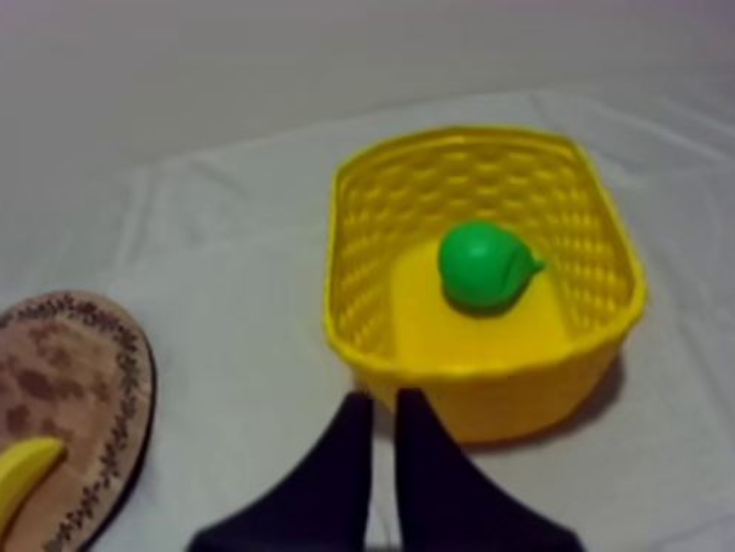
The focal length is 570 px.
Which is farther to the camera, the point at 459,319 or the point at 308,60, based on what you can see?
the point at 308,60

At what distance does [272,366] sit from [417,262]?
14.4cm

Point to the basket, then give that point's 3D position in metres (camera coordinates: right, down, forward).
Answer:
(382, 220), at (0.011, -0.042, 0.440)

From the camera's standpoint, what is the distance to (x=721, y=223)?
451 millimetres

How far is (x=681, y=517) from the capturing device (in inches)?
11.22

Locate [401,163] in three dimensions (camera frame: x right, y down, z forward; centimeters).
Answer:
(2.5, -8.4, 42.4)

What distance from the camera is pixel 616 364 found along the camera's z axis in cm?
37.2

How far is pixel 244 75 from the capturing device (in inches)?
24.33

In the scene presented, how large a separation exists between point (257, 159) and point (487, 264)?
13.02 inches

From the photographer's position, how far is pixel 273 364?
42.1cm

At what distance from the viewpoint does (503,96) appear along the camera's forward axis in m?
0.65

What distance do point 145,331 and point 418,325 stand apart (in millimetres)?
234

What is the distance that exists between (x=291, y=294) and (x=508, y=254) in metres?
0.18

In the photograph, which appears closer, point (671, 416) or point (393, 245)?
point (671, 416)

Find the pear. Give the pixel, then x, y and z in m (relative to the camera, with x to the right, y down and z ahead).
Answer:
[484, 264], at (0.083, -0.008, 0.398)

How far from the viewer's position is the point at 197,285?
0.49 m

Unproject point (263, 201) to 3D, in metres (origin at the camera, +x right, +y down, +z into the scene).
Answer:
(-0.105, -0.074, 0.567)

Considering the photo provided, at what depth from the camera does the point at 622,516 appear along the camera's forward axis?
11.63 inches

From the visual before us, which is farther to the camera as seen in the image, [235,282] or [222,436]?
[235,282]
